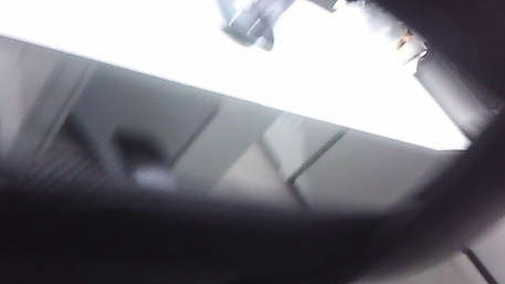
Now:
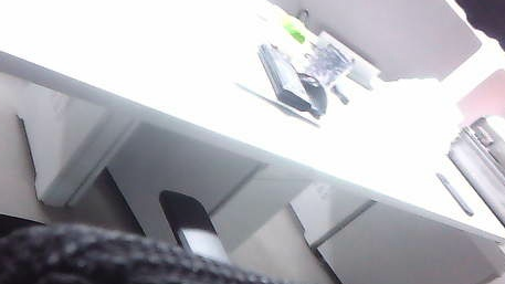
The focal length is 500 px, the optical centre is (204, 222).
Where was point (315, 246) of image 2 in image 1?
[291, 181]
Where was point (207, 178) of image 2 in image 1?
[172, 118]
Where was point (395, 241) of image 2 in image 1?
[367, 168]
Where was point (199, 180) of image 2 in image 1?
[164, 121]
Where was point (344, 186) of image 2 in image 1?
[298, 114]
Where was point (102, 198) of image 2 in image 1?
[70, 147]
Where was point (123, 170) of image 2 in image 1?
[88, 117]
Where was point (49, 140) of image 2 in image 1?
[7, 92]
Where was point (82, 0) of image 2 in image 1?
out of view
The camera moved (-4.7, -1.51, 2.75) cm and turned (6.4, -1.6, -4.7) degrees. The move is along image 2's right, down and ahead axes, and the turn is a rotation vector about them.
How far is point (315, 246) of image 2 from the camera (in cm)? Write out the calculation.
Same point in image 1: (291, 181)
Lens distortion: small
Corrected for the turn = (291, 181) rotated by (-6.4, 1.6, 4.7) degrees = (306, 245)
Parallax in x = 306 - 315 = -9 px, too small to triangulate
Depth by eye ≈ 302.7 cm
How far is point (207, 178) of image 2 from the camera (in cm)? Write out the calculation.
Same point in image 1: (172, 118)
Lens distortion: small
Corrected for the turn = (172, 118) rotated by (-6.4, 1.6, 4.7) degrees = (193, 174)
Parallax in x = 193 - 207 = -14 px
Pixels from centre = 193 - 204 = -11 px
Depth = (focal length * move right - pixels from centre * move ahead) / parallax = (500 * (-4.7) - (-11) * 2.75) / (-14) = (-2350 - (-30.25)) / (-14) = -2319.75 / (-14) = 165.7 cm
